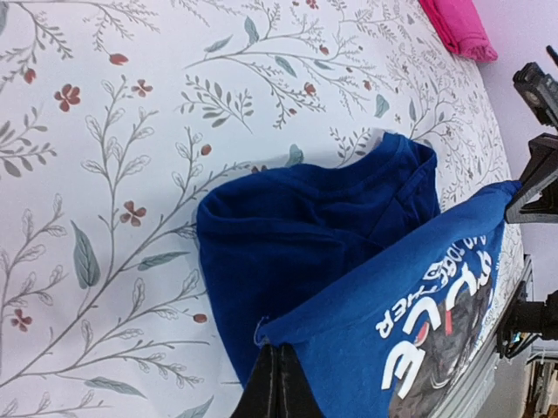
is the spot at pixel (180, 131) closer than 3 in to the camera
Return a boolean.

False

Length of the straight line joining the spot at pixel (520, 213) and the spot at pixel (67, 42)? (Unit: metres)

Around 0.362 m.

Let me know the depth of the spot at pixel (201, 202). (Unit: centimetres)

16.1 cm from the camera.

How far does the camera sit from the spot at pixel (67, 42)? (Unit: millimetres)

It's roughly 133 mm from the lens.

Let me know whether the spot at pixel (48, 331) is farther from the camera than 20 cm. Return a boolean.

False

